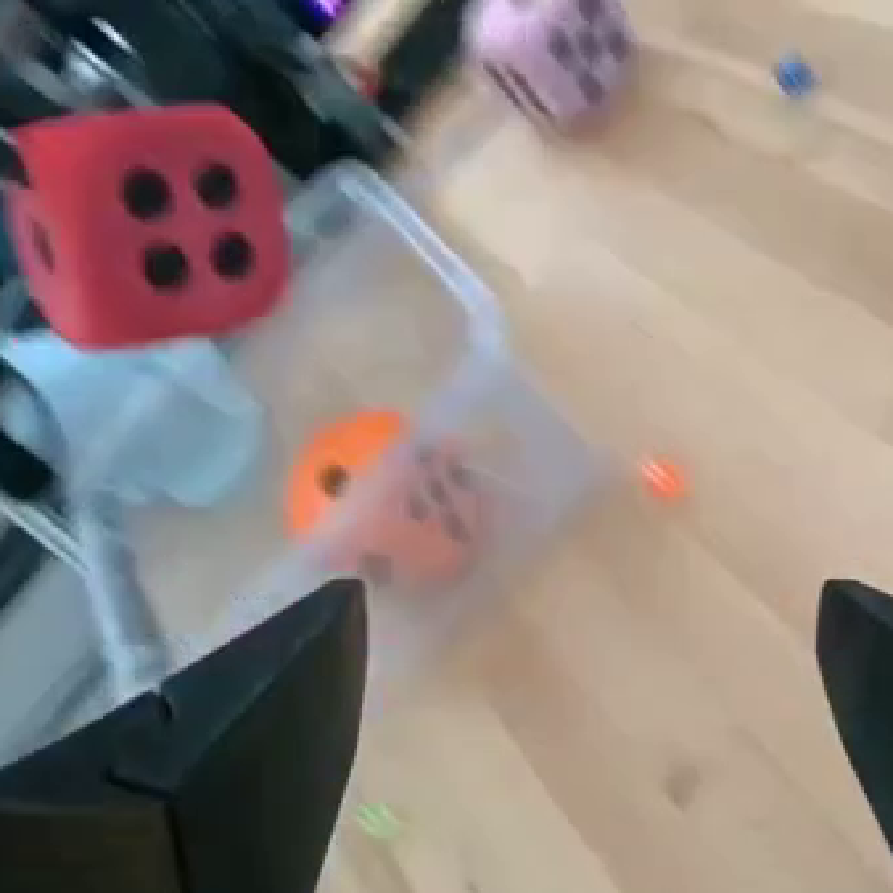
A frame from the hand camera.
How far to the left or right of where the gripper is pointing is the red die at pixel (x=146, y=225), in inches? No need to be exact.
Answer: 6 in to the left
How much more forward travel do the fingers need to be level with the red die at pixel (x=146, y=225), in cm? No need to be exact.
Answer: ~22 cm
